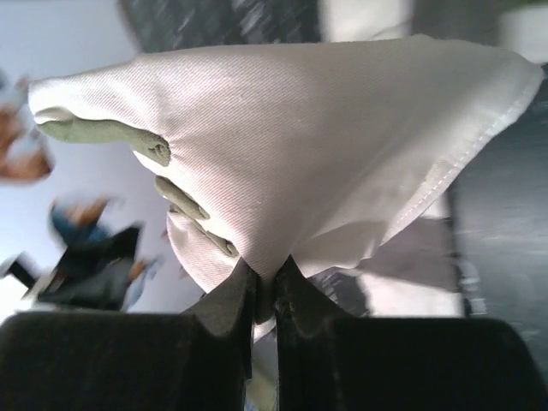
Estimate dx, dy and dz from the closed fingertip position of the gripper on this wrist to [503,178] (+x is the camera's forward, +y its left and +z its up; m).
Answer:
(0.098, -0.173, 0.042)

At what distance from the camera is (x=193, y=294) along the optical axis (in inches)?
38.92

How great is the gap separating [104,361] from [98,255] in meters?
0.529

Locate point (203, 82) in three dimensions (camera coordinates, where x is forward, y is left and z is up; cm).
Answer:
(10.3, 2.2, 3.9)

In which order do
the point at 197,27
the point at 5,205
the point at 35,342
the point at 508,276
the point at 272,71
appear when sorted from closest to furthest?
the point at 35,342
the point at 272,71
the point at 508,276
the point at 197,27
the point at 5,205

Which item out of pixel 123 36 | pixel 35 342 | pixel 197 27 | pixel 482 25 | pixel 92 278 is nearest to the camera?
pixel 35 342

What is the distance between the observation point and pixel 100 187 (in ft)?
2.754

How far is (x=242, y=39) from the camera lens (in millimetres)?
448

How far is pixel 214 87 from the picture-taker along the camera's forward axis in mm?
103

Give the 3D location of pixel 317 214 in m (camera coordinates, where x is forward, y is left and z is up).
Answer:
(0.124, -0.016, -0.002)

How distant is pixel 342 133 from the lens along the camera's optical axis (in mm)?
114

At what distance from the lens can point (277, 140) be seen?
0.109 metres

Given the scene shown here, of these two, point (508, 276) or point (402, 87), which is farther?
point (508, 276)

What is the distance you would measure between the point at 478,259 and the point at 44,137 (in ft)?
2.888

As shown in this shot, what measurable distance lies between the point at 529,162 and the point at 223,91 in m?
0.229

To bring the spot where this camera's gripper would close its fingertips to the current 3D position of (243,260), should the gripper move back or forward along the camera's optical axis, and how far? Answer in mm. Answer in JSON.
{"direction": "back", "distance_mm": 30}

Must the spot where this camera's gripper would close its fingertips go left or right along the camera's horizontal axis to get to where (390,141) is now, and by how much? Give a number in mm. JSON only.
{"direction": "right", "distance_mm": 46}

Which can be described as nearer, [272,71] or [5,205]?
[272,71]

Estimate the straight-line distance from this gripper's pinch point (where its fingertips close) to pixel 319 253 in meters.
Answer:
0.023

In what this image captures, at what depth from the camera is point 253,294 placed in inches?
3.51

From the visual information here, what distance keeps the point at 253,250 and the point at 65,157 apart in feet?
2.791

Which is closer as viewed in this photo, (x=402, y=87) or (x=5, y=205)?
(x=402, y=87)

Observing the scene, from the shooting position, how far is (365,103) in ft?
0.373

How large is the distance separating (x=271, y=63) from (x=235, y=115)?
19mm

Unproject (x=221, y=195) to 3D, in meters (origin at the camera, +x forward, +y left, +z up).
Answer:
(0.111, 0.018, 0.004)

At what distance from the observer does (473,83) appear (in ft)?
0.431

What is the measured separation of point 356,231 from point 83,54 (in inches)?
35.20
